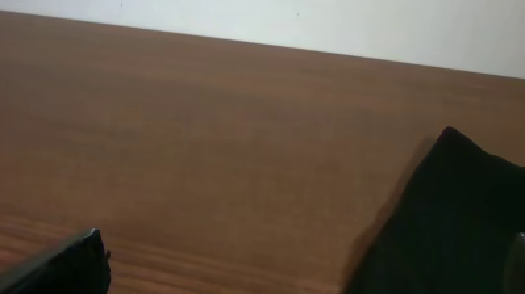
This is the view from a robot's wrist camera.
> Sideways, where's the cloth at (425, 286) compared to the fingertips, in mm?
76 to the right
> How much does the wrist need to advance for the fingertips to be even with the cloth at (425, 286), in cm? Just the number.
12.7
